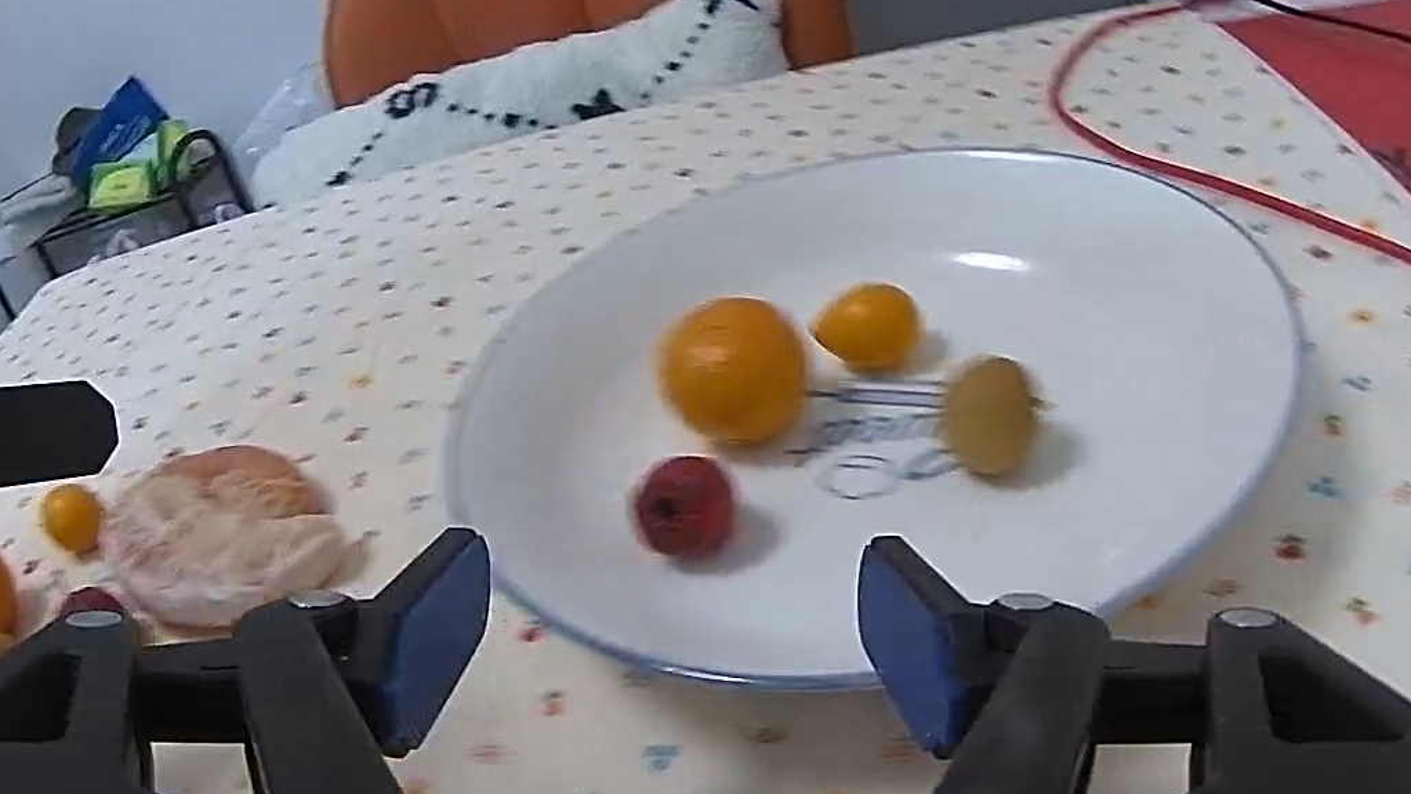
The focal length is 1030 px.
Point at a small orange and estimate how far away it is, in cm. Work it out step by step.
Position in the image: (735, 358)
Edge pixels: (731, 298), (731, 445)
Apparent size = 445 - 298 = 147 px
Real size: about 3.7 cm
Depth = focal length * real size / apparent size = 1030 * 3.7 / 147 = 25.9 cm
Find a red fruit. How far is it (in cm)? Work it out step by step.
Position in the image: (681, 507)
Edge pixels: (633, 508), (735, 508)
Apparent size = 735 - 633 = 102 px
Real size: about 2.3 cm
Depth = focal length * real size / apparent size = 1030 * 2.3 / 102 = 23.2 cm
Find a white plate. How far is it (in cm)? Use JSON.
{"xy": [1149, 321], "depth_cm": 24.6}
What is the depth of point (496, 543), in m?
0.215
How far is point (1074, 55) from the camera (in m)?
0.460
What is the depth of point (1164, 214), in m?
0.256
